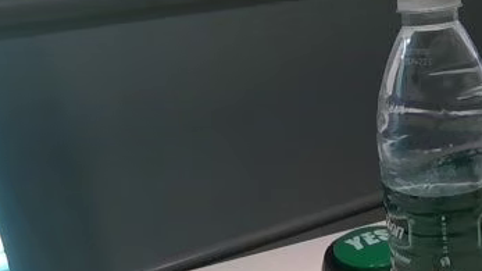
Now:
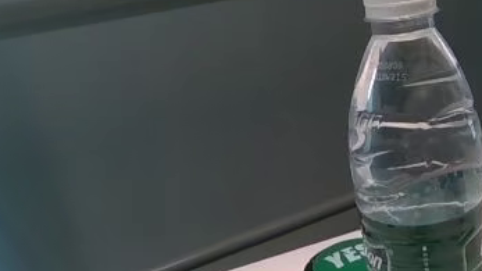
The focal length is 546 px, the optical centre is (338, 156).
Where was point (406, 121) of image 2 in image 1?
[429, 108]
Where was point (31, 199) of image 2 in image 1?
[57, 191]
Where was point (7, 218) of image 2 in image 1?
[33, 208]
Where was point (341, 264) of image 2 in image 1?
[360, 246]
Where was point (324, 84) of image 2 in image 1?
[341, 92]
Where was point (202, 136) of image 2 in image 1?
[222, 138]
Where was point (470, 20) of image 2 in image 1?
out of view
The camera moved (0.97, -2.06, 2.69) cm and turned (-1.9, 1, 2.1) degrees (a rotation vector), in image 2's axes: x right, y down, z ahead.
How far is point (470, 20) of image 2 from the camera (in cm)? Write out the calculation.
Match in image 1: out of view, so can't triangulate
Depth ≈ 108.8 cm
